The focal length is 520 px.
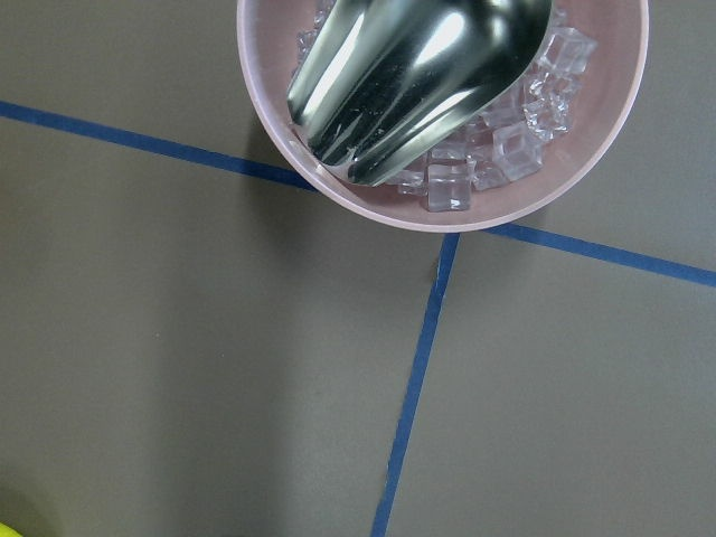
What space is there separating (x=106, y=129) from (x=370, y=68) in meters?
0.19

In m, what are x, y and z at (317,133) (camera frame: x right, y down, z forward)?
(-0.023, -0.073, 0.283)

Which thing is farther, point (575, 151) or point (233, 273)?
point (233, 273)

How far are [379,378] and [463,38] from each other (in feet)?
0.71

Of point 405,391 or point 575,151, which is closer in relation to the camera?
point 575,151

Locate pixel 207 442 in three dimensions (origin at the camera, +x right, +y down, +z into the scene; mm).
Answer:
(-104, 121, 355)

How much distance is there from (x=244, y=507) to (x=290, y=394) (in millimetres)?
86

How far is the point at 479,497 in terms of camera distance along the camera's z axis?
36.0cm

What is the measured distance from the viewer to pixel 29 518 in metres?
0.36

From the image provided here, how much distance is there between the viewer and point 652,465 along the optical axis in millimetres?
360

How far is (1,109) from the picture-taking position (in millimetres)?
342

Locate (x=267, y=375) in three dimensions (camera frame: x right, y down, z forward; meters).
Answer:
(-0.062, 0.074, 0.353)

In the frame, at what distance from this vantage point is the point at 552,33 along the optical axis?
0.956 ft

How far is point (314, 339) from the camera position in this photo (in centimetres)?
35.2

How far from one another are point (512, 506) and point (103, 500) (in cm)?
28.4

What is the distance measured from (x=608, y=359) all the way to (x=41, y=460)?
0.40 meters

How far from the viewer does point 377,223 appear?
34.8 centimetres

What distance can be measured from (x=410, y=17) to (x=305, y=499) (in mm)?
310

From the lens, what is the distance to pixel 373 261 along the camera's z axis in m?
0.35

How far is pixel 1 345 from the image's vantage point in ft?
1.15
